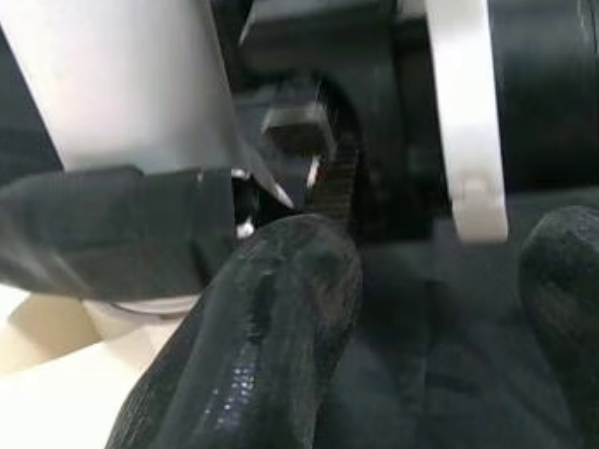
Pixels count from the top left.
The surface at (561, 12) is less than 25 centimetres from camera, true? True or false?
true
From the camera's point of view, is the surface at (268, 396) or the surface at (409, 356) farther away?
the surface at (409, 356)
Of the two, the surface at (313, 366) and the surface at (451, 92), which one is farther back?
the surface at (451, 92)
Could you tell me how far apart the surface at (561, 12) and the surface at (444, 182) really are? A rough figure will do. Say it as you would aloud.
three centimetres
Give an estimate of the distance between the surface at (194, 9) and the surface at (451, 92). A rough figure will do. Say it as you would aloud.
five centimetres
